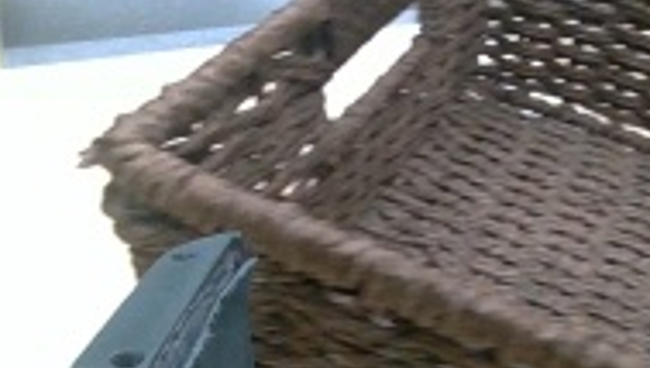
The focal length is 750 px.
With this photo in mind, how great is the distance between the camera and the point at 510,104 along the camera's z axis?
14.84 inches

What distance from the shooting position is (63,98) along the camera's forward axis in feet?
1.29

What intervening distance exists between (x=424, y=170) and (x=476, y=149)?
31mm

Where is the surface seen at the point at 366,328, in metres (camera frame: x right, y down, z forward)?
(0.009, 0.033, 0.166)

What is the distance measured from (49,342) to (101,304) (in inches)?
0.92

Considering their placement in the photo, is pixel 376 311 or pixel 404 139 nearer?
pixel 376 311

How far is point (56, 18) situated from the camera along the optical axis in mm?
1684

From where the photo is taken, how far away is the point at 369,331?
167mm

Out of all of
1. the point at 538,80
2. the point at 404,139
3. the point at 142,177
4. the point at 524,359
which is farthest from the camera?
the point at 538,80

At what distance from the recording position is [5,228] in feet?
1.03

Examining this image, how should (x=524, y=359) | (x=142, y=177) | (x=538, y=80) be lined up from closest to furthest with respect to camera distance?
(x=524, y=359)
(x=142, y=177)
(x=538, y=80)

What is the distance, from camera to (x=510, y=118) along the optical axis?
14.56 inches

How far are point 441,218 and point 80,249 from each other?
0.15 metres

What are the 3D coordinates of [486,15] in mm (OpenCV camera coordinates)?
(80, -82, 368)

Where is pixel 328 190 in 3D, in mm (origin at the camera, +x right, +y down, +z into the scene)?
(2, 3, 281)

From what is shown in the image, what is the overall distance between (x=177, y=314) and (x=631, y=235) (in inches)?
10.77

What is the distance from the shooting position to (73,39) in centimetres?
161.8

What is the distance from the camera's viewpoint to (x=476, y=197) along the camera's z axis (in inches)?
12.70

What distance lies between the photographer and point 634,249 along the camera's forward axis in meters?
0.30

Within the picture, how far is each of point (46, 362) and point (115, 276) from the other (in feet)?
0.15

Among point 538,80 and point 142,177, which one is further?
point 538,80

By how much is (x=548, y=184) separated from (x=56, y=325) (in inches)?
8.37
